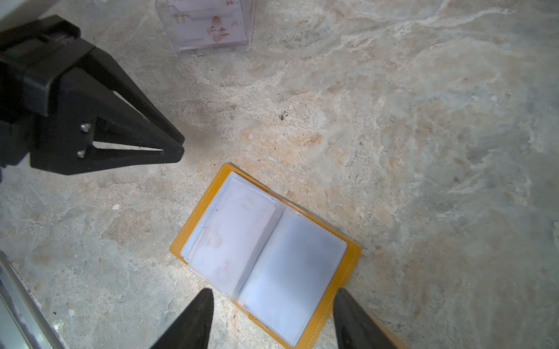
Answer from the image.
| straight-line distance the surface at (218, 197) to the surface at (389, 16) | 28.0 centimetres |
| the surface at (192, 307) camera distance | 7.8 centimetres |
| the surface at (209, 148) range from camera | 22.9 centimetres |
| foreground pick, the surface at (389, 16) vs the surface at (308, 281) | the surface at (308, 281) |
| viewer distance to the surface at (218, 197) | 20.5 centimetres |
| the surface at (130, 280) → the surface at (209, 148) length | 15.7 centimetres |
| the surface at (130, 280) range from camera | 21.0 centimetres |
